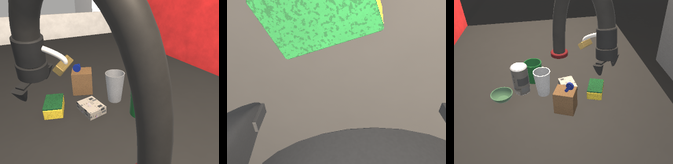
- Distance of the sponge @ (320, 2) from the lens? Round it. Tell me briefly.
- The z-distance from the camera to the sponge @ (320, 2) is 14 cm.
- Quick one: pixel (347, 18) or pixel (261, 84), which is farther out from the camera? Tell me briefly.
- Of the two, pixel (261, 84) and pixel (347, 18), the farther is pixel (261, 84).
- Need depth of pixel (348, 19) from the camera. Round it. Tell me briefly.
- Relative to the camera, pixel (348, 19) sits at a depth of 14 cm.
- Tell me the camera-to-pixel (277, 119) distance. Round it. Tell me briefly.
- The estimated depth of pixel (277, 119) from the camera is 32 cm.
